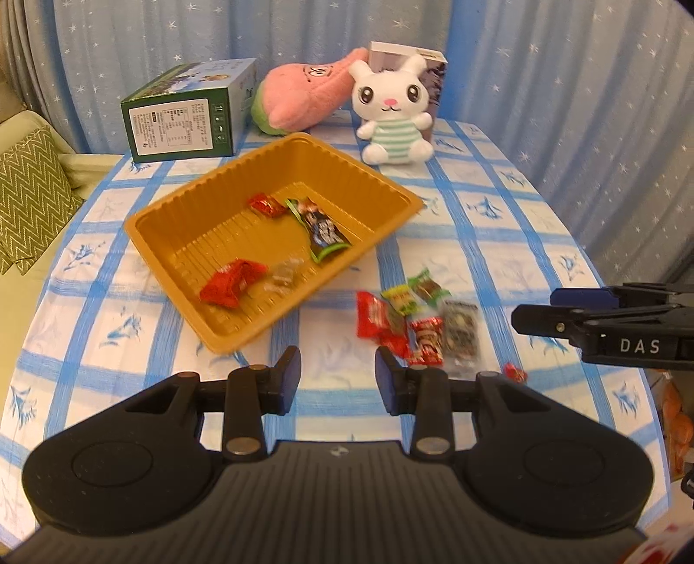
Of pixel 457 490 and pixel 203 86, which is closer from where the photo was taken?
pixel 457 490

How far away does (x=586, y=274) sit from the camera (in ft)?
1.294

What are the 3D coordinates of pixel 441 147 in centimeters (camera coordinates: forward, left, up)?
(59.4, -20.6, 25.5)

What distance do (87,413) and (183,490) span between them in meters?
0.296

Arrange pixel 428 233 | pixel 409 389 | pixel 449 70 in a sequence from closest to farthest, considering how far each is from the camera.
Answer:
pixel 409 389
pixel 428 233
pixel 449 70

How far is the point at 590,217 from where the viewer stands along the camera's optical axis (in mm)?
816

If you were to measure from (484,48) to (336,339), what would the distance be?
0.747 m

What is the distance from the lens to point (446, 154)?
574mm

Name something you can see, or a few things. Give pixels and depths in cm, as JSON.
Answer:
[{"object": "table", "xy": [498, 242], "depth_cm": 41.8}, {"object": "orange tray", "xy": [277, 242], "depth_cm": 38.1}]

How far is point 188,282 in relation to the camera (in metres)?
0.332

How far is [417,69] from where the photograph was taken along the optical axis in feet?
1.439

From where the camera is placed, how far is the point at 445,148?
1.941 ft

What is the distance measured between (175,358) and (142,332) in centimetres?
5.2

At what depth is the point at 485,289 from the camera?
363 mm

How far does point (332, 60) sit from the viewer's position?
0.695 meters

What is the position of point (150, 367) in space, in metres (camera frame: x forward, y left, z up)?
(0.267, 0.182, -0.090)

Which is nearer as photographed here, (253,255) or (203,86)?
(253,255)

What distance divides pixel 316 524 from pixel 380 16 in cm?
77.9
